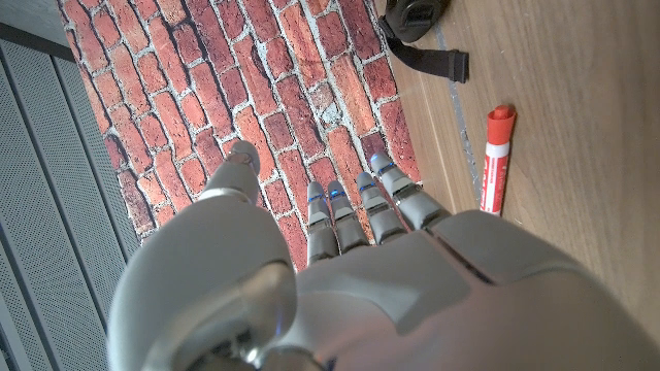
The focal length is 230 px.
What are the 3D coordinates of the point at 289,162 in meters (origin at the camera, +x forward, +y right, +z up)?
(0.602, -0.093, 0.071)

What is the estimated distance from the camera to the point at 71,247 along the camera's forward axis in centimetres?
110.0

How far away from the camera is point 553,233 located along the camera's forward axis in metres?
0.179

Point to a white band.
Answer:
[497, 155]

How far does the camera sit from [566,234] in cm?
16.7

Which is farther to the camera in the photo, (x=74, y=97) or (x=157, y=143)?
(x=74, y=97)

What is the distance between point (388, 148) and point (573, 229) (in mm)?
411

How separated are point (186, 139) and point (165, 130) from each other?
0.066m

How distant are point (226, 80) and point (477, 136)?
0.586m

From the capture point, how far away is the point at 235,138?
612 mm

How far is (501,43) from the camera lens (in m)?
0.179

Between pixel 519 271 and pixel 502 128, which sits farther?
pixel 502 128

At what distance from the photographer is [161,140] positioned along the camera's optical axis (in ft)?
2.118

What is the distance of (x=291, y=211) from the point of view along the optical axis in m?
0.616

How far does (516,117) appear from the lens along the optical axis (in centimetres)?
18.5

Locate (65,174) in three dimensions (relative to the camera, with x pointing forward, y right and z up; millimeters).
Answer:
(1154, -1304, 78)

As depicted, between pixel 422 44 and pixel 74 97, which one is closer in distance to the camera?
pixel 422 44

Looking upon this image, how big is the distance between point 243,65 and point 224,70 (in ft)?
0.183
